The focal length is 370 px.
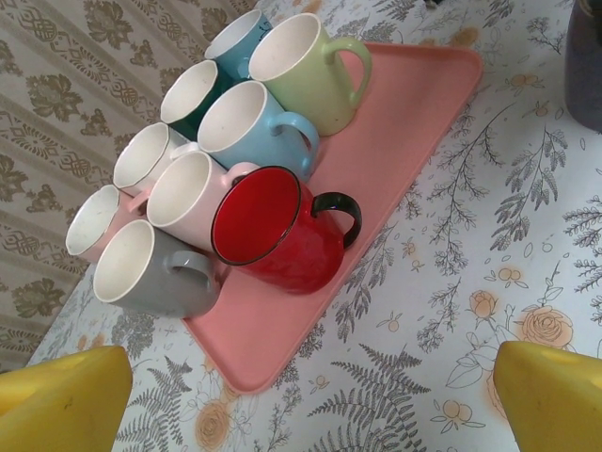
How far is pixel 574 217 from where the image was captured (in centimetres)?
24.6

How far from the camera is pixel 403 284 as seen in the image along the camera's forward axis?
29.0cm

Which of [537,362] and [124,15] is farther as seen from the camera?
[124,15]

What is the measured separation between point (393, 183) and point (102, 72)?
0.504 meters

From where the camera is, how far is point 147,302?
12.74 inches

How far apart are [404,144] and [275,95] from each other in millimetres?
132

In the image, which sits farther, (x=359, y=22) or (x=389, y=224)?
(x=359, y=22)

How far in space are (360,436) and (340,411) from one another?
2.2cm

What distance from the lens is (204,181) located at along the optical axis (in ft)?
1.167

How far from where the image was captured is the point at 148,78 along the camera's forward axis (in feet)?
2.031

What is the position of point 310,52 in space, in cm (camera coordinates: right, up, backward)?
(0.6, 15.2, -31.9)

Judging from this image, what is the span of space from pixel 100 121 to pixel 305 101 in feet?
1.326

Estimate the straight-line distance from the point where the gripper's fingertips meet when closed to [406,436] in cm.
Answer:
19.4

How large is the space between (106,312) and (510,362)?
1.723 ft

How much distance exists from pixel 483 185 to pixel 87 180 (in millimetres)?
579

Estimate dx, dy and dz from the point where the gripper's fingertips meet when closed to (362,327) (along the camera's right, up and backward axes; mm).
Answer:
(45, -46, -199)

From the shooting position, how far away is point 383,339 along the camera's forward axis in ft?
0.916

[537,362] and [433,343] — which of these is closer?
[537,362]

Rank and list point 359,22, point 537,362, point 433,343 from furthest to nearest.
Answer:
point 359,22
point 433,343
point 537,362

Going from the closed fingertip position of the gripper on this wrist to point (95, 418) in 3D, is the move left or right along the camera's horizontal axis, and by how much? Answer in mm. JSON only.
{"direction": "left", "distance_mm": 48}

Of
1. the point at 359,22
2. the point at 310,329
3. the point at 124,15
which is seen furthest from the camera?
the point at 124,15

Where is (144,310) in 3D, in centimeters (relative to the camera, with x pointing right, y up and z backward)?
(-14.7, -7.7, -33.5)

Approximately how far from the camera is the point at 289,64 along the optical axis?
37.8 cm

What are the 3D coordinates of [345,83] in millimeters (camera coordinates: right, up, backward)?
(41, 143, -365)

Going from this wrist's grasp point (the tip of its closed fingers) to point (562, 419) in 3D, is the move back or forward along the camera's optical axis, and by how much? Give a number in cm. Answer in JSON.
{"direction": "back", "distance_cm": 2.3}

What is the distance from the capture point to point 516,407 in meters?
0.085

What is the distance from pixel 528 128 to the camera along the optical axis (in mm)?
291
